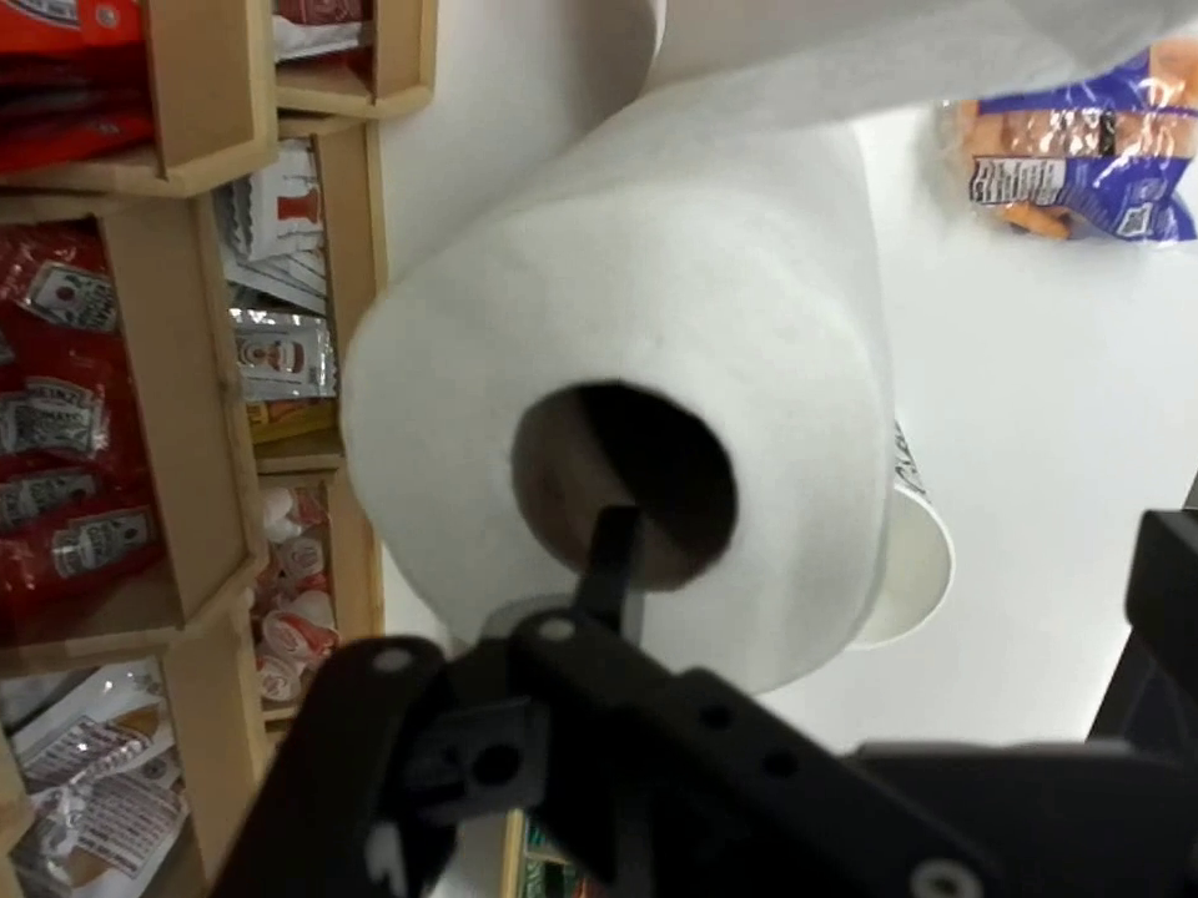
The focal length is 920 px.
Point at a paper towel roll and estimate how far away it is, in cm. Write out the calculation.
Position in the image: (624, 353)
Edge pixels: (359, 332), (890, 424)
Span in the image = √((890 - 359)² + (424 - 332)²) = 539 px
True span ≈ 8.9 cm
Distance = focal length × true span / span in the image = 920 × 8.9 / 539 = 15.2 cm
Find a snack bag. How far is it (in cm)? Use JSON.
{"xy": [1073, 154], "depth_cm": 35.6}
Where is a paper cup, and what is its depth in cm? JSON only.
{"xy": [919, 546], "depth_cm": 38.6}
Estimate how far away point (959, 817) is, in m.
0.086
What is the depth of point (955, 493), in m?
0.475
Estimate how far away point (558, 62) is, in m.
0.398
